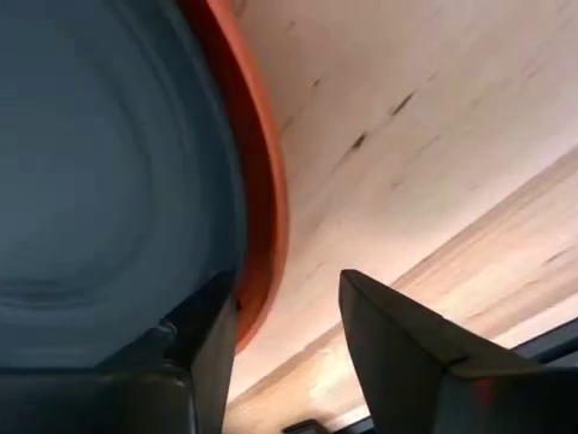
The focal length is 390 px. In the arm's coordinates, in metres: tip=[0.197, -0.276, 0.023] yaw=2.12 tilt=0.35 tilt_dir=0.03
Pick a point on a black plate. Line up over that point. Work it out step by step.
Black plate: at (43, 157)
Where the gripper would land: (290, 271)
Error right in the image ~ -0.077 m
Error up in the image ~ 0.026 m
Image right, in the arm's axes = (cos(yaw), sin(yaw)) = (cos(2.12), sin(2.12)) = (-0.522, 0.853)
Image up, in the arm's axes = (-sin(yaw), cos(yaw)) = (-0.853, -0.522)
Move = error right * image right + error up * image up = -0.077 * (-0.522, 0.853) + 0.026 * (-0.853, -0.522) = (0.018, -0.079) m
Target = tip + move = (0.197, -0.276) + (0.018, -0.079) = (0.215, -0.355) m
Length of the move = sqrt(0.018**2 + (-0.079)**2) = 0.081 m
Lined up before moving (within 0.02 m)? 0.081 >= 0.02, so no
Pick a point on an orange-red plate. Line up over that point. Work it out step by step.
Orange-red plate: at (267, 181)
Where the gripper would land: (290, 271)
Error right in the image ~ -0.007 m
Error up in the image ~ 0.029 m
Image right, in the arm's axes = (cos(yaw), sin(yaw)) = (cos(2.12), sin(2.12)) = (-0.522, 0.853)
Image up, in the arm's axes = (-sin(yaw), cos(yaw)) = (-0.853, -0.522)
Move = error right * image right + error up * image up = -0.007 * (-0.522, 0.853) + 0.029 * (-0.853, -0.522) = (-0.021, -0.021) m
Target = tip + move = (0.197, -0.276) + (-0.021, -0.021) = (0.176, -0.297) m
Length of the move = sqrt((-0.021)**2 + (-0.021)**2) = 0.030 m
Lined up before moving (within 0.02 m)? 0.030 >= 0.02, so no
